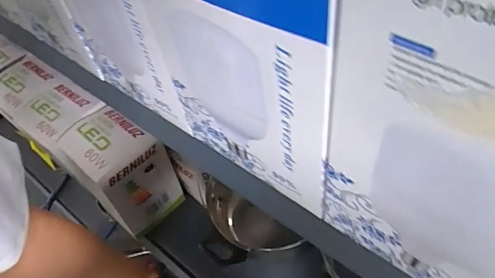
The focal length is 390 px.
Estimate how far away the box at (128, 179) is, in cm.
72.9
